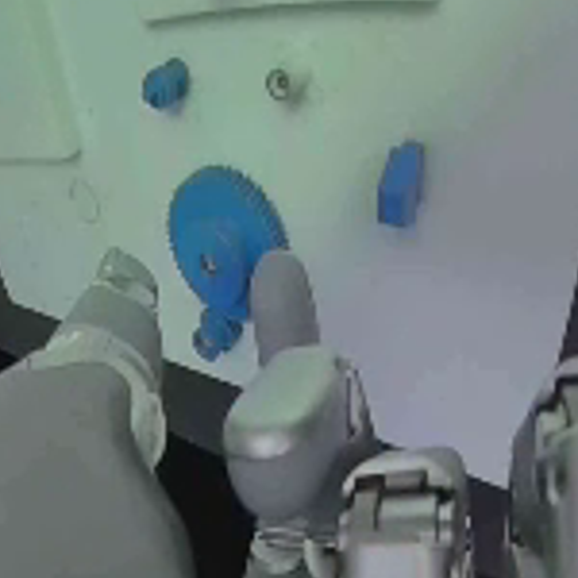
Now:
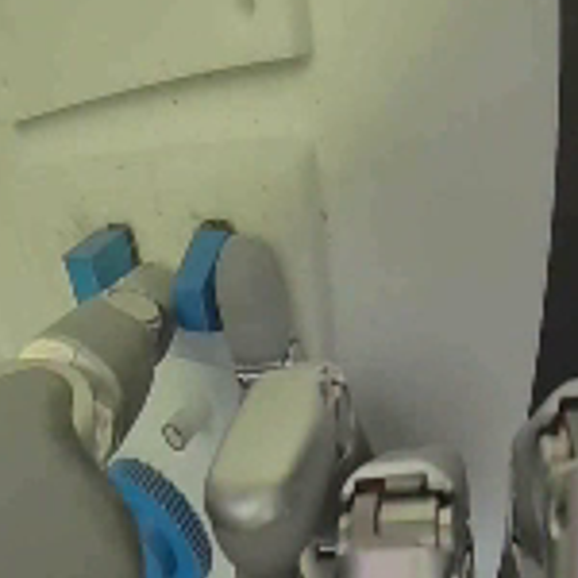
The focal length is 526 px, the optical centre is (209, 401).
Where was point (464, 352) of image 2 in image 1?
out of view
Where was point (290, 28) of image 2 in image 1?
out of view
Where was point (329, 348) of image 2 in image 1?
out of view
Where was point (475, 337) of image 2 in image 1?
out of view
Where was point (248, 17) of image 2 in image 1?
out of view
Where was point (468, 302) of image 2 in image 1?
out of view
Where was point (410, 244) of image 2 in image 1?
out of view
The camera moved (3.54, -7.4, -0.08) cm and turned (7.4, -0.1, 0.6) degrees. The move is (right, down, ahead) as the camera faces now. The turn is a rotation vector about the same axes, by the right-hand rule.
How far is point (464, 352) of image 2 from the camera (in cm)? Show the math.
Same point in image 1: out of view, so can't triangulate
Depth by eye ~ 11.8 cm
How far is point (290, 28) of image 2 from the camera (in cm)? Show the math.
Same point in image 1: out of view, so can't triangulate
Depth by eye ~ 9.7 cm
